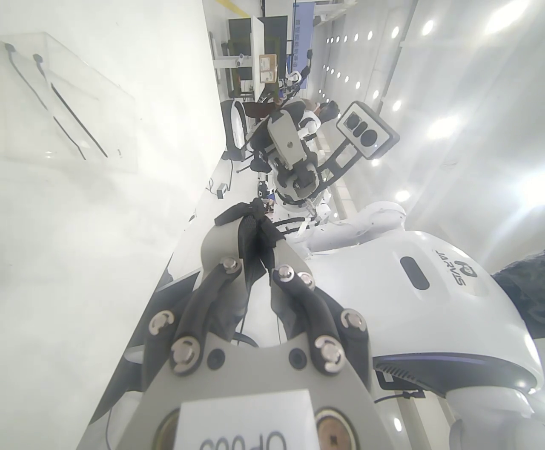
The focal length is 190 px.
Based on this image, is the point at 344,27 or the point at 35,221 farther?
the point at 344,27

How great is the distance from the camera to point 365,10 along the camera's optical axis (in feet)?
16.074

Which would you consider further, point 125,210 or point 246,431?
point 125,210

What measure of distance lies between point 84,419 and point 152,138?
39.2cm

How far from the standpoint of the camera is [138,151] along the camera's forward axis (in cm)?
29.6

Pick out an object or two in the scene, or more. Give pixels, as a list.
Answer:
- clear tray (107, 98)

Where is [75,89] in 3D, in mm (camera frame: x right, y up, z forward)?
(-201, 144, 204)

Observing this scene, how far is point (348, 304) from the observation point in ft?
1.212

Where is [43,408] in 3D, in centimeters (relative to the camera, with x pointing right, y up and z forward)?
(-21.0, -17.8, 18.2)

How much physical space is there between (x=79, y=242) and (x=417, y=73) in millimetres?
6165

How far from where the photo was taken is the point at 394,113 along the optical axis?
4.659 m

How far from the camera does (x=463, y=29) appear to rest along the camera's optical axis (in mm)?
3255

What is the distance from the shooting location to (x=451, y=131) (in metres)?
3.573

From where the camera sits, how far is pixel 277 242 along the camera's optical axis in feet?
0.359

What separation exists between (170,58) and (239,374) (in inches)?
20.53

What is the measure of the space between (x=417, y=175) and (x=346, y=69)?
3.892m

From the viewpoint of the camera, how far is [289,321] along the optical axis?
83 millimetres

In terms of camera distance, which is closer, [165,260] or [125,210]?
[125,210]
